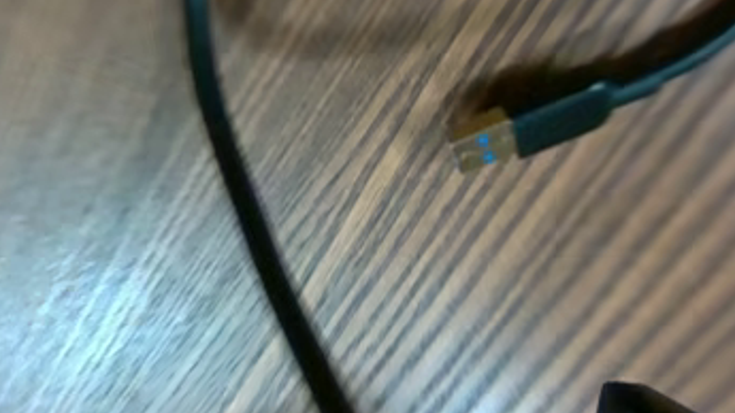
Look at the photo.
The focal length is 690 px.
[request] From where this photo was taken, how far away is point column 3, row 271?
[reply] Its depth is about 17.2 centimetres.
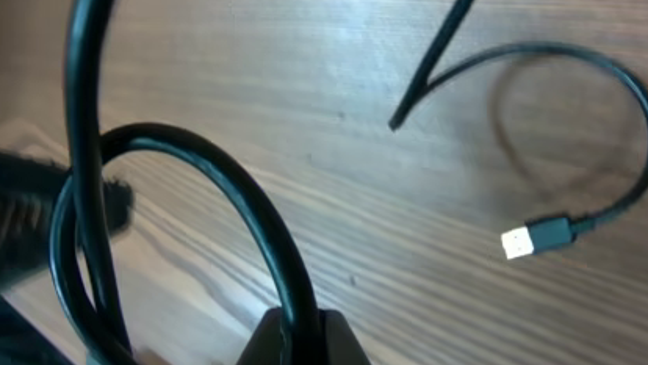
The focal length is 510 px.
[request] From where this photo was taken, how far away is point column 338, row 259?
[reply] Its depth is about 35.8 centimetres.
